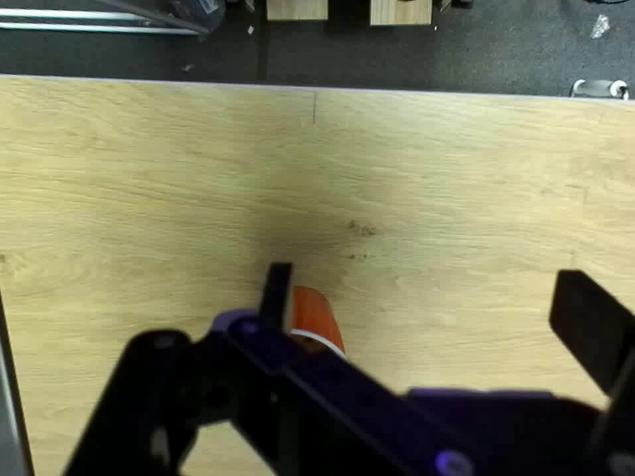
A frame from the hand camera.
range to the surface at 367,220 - 43.8 cm
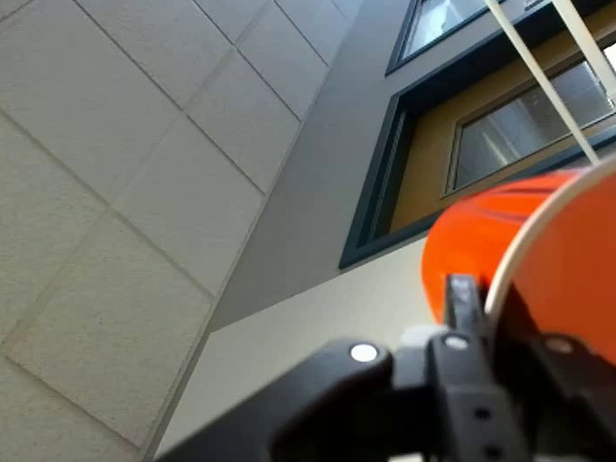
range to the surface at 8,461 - 188.0 cm
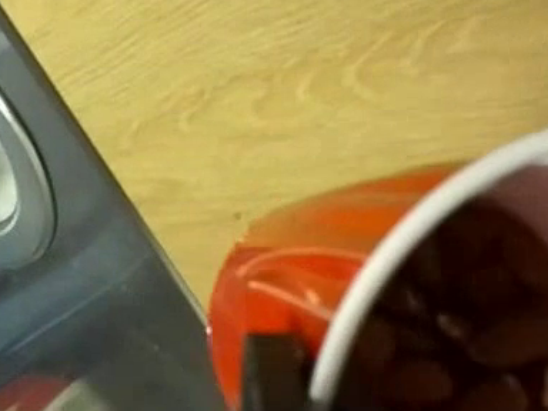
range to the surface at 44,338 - 78.5 cm
